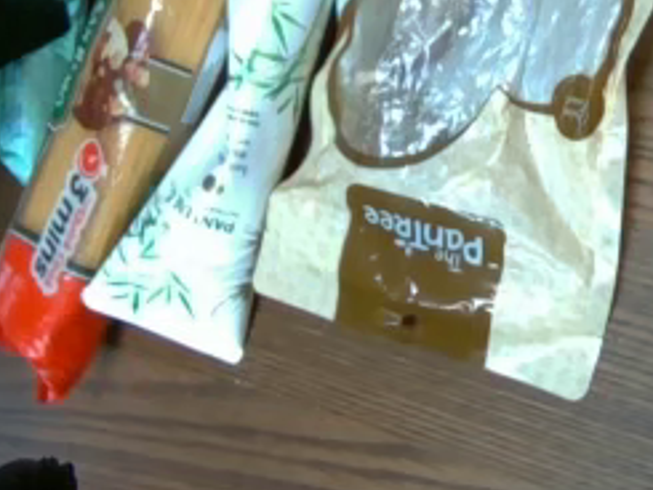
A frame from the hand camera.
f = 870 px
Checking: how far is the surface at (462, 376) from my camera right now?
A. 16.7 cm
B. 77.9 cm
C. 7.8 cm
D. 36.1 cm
D.
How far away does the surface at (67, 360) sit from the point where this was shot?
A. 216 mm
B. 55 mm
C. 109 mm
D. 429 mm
D.
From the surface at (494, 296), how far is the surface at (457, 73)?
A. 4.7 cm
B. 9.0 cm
B.
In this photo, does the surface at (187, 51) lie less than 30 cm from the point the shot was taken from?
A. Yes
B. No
B.
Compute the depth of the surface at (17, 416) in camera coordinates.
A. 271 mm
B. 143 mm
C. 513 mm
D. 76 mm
C.
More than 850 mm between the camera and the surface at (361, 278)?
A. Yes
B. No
B.
